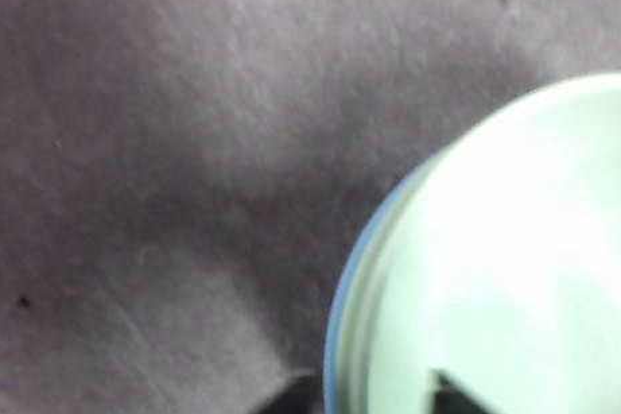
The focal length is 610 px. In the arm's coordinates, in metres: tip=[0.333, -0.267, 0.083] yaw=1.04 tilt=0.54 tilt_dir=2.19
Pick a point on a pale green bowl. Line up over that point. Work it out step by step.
Pale green bowl: at (586, 259)
Spot straight below the gripper: (372, 390)
Error right in the picture ≈ 0.081 m
Error up in the picture ≈ 0.037 m
Picture right, in the arm's axes = (cos(yaw), sin(yaw)) = (cos(1.04), sin(1.04)) = (0.506, 0.862)
Picture up, in the arm's axes = (-sin(yaw), cos(yaw)) = (-0.862, 0.506)
Move = error right × picture right + error up × picture up = 0.081 × (0.506, 0.862) + 0.037 × (-0.862, 0.506) = (0.009, 0.089) m
Goal = tip + move = (0.333, -0.267) + (0.009, 0.089) = (0.342, -0.178) m
Length of the move = √(0.009² + 0.089²) = 0.089 m
Lined up already (within 0.02 m)? 0.089 ≥ 0.02, so no
